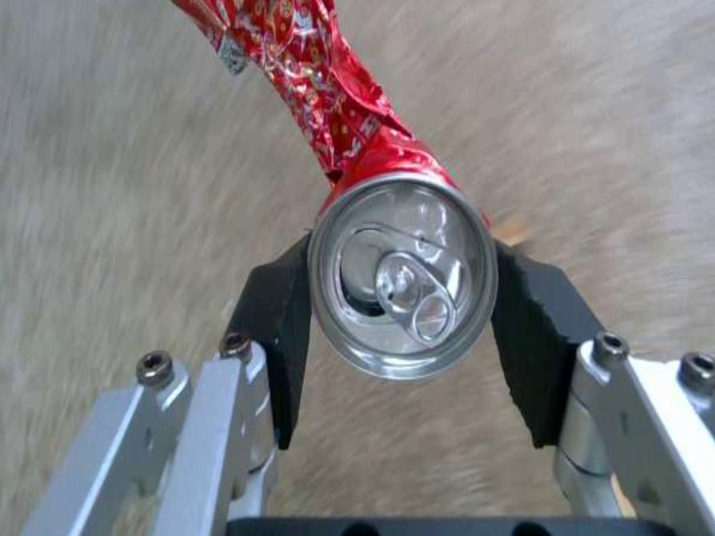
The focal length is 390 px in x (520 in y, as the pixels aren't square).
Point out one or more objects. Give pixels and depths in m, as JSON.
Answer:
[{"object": "crushed can", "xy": [401, 287], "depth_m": 0.114}]

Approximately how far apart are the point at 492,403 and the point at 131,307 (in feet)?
0.562

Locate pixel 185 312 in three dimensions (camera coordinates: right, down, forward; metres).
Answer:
(-0.079, 0.015, 0.177)

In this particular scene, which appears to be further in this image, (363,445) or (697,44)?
(697,44)

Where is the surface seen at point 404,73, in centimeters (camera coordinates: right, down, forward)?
(2.7, -8.3, 21.7)

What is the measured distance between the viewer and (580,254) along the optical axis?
204 mm

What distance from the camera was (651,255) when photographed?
8.22 inches

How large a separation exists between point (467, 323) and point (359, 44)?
15.3 centimetres

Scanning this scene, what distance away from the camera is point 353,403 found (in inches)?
6.96

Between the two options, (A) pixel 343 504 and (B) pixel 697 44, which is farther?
(B) pixel 697 44

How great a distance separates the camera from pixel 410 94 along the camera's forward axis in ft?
0.703

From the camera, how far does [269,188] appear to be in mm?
195

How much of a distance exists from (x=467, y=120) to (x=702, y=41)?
0.599 feet

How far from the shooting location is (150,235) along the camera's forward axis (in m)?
0.183

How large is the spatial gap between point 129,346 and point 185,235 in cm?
4.4

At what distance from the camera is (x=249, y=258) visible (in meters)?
0.186

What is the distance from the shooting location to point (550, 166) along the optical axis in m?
0.214

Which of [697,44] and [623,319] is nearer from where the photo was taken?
[623,319]
